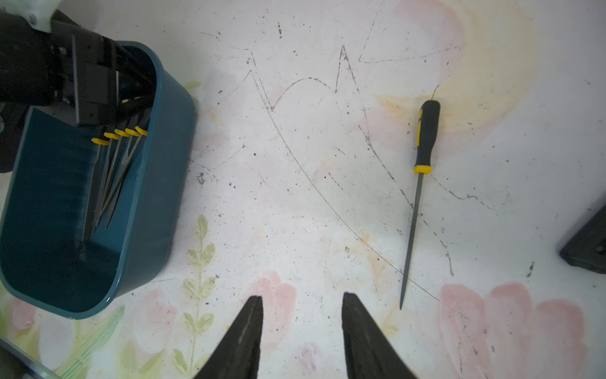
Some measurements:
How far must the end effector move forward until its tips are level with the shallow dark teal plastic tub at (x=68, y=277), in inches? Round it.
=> Looks like 4 inches.
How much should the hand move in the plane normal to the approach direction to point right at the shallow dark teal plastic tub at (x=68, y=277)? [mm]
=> It's 257 millimeters left and 100 millimeters down in the gripper's frame.
